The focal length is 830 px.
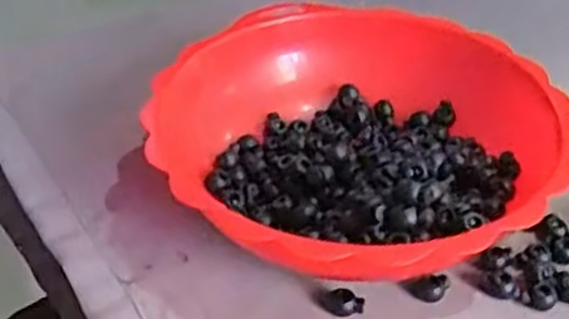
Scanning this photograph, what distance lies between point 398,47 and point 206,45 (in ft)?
0.43

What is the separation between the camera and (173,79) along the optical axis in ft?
1.67

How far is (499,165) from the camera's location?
0.49m

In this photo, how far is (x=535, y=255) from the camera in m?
0.48

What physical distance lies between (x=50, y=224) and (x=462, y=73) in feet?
0.93

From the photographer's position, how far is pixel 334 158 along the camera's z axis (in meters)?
0.48

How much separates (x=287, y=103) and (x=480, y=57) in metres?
0.13

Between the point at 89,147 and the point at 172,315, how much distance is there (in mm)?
169

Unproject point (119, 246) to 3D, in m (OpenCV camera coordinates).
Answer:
(-0.097, 0.052, 0.490)

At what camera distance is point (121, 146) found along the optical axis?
0.57 metres

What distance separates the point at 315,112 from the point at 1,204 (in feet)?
0.72

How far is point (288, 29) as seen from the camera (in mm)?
566

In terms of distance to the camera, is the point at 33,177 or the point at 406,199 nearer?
the point at 406,199

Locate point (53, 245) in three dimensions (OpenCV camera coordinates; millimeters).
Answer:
(-137, 51, 491)

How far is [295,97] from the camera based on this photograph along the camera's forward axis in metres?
0.56

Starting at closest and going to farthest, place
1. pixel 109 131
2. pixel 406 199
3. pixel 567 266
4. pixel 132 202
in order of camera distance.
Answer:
pixel 406 199 → pixel 567 266 → pixel 132 202 → pixel 109 131

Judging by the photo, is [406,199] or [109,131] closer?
[406,199]

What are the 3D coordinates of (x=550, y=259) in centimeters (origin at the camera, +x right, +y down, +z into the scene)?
(15.5, 5.8, 47.7)

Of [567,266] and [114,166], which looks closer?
[567,266]

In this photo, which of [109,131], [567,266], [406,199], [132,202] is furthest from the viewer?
[109,131]

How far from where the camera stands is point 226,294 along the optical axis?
1.509 feet

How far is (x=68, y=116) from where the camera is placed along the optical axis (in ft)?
1.99

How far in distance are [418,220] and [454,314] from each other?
7.0 centimetres
